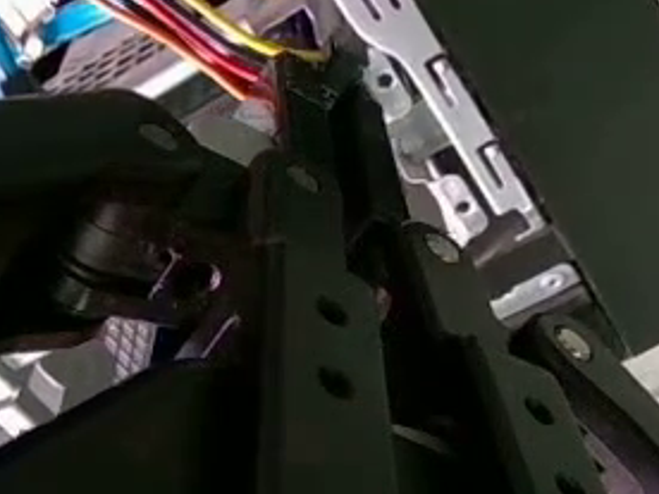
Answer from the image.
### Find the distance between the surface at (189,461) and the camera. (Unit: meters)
Approximately 0.080m

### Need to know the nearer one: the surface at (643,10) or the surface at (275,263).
The surface at (275,263)

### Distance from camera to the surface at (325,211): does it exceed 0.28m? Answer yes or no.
No

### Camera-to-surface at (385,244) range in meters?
Approximately 0.129m

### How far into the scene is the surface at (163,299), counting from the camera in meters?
Approximately 0.116m

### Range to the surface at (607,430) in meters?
Approximately 0.117m

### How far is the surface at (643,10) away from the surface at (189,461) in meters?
Approximately 0.129m

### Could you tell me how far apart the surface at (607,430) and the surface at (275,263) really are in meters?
Approximately 0.047m

